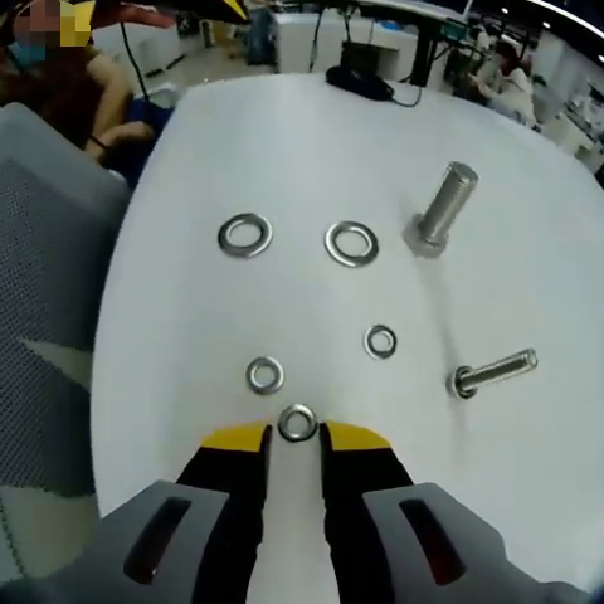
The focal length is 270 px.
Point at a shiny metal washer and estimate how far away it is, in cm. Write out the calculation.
Location: (256, 220)
Edges: (223, 250), (267, 220)
Apparent span = sqrt((267 - 223)^2 + (250 - 220)^2) = 53 px
Actual span: about 3.6 cm
Depth = focal length * actual span / apparent span = 270 * 3.6 / 53 = 18.3 cm
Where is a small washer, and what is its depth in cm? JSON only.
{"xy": [342, 227], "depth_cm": 17.2}
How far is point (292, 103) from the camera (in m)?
0.260
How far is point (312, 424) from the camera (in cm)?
12.3
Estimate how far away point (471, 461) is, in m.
0.107
